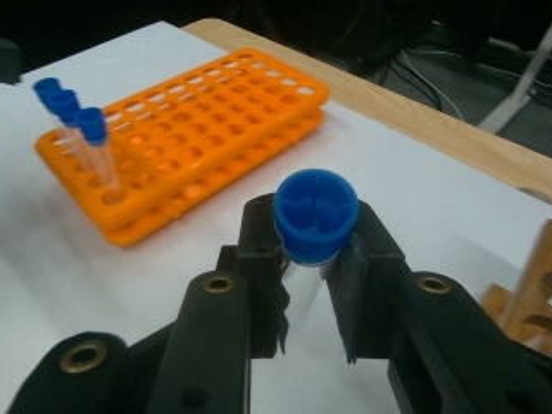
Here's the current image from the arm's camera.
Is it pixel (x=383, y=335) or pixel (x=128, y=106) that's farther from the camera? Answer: pixel (x=128, y=106)
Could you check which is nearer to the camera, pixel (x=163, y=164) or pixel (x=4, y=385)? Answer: pixel (x=4, y=385)
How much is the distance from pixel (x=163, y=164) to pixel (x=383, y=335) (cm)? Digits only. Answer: 24.7
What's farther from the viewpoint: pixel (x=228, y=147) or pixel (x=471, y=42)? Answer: pixel (x=471, y=42)
